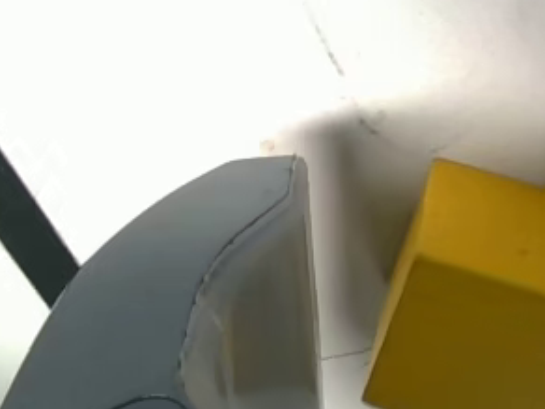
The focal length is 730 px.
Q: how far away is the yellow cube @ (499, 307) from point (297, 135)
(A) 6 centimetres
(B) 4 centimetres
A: (A) 6 centimetres
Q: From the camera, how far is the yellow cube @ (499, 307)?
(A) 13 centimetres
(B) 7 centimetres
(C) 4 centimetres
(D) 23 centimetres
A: (A) 13 centimetres
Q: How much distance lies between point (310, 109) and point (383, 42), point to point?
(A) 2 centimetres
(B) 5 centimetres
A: (A) 2 centimetres
